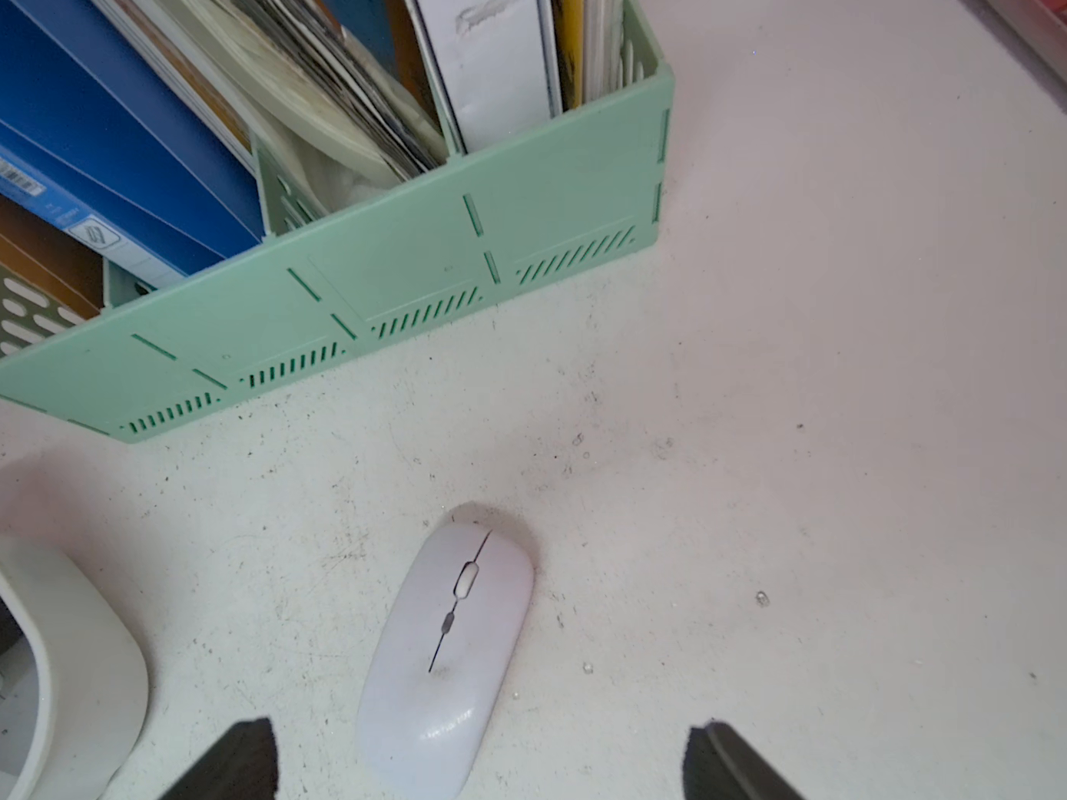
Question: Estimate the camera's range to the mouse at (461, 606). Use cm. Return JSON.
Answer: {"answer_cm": 22.3}

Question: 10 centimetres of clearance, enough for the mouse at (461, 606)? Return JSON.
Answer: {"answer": true}

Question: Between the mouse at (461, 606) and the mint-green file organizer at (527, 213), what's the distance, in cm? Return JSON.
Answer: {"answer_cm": 16.2}

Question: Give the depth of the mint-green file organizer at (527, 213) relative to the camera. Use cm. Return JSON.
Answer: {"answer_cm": 22.6}

